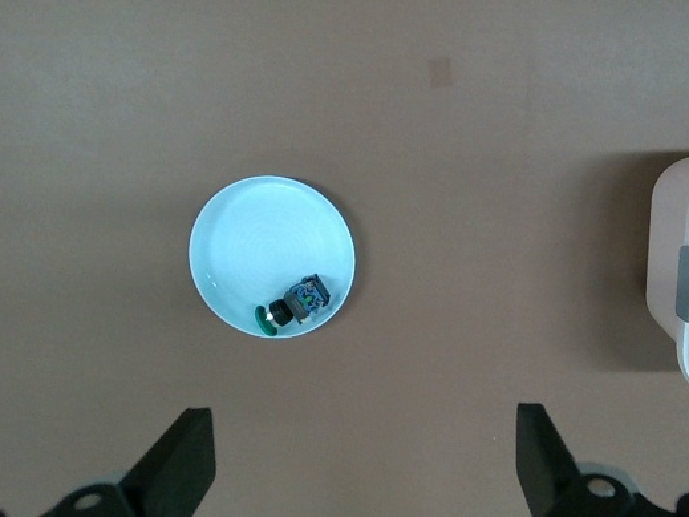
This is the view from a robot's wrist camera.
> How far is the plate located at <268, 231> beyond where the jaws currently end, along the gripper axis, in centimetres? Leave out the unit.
41.3
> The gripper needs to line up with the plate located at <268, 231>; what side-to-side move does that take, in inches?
5.5 left
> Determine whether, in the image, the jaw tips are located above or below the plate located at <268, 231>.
below
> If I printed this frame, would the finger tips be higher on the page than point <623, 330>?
no
